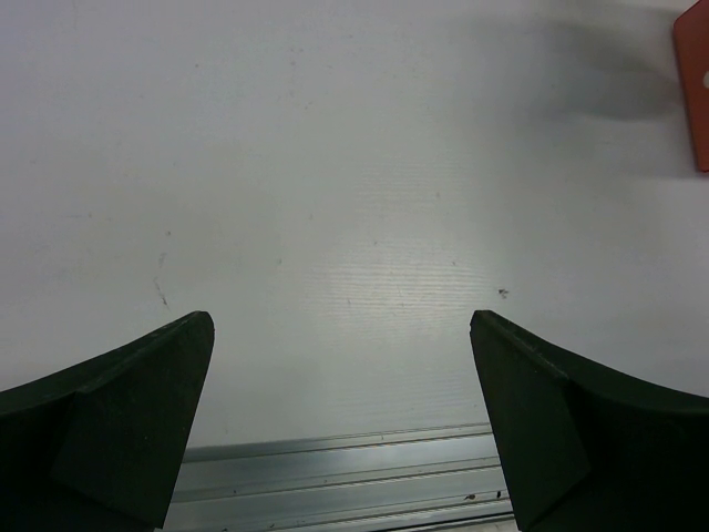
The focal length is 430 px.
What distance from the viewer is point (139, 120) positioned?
0.36 m

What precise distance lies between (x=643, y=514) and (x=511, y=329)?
5.8 cm

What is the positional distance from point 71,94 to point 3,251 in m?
0.14

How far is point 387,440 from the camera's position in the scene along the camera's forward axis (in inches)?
14.36

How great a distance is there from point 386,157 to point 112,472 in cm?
35.5

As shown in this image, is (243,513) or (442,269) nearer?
(243,513)

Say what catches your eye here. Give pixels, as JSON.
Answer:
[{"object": "red-orange tray", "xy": [694, 88]}]

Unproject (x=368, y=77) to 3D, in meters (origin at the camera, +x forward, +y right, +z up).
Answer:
(0.414, 0.010, 0.187)

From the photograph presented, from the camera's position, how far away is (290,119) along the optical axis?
0.39m

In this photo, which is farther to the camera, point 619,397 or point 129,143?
point 129,143

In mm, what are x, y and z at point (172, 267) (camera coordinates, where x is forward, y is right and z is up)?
(349, -150, 4)

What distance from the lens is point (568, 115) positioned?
45.5 cm

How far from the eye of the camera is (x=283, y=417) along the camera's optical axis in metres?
0.35

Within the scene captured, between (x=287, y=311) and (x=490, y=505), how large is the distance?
0.802ft

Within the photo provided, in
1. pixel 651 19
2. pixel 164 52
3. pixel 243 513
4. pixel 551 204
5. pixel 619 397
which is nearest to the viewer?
pixel 619 397

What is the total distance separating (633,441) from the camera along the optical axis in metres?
0.06

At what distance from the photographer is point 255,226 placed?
0.37 m

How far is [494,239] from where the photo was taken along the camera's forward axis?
41.4cm
